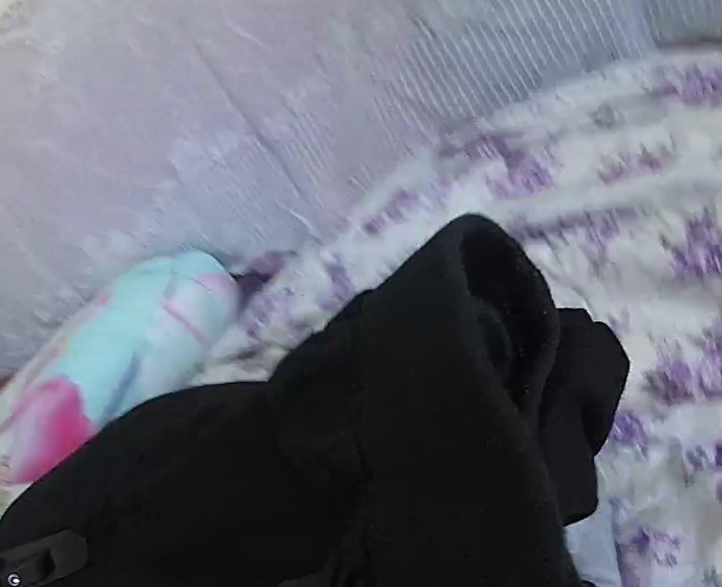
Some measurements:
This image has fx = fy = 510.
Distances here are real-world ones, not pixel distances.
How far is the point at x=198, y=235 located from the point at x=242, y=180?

roughly 9.9 cm

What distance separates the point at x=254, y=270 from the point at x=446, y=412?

roughly 51.6 cm

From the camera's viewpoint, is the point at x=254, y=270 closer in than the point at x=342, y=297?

no

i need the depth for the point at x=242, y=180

roughly 52.8 cm

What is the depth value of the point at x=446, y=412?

roughly 9.7 cm

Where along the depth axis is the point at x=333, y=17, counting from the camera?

roughly 38.9 cm

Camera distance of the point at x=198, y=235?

roughly 58.3 cm

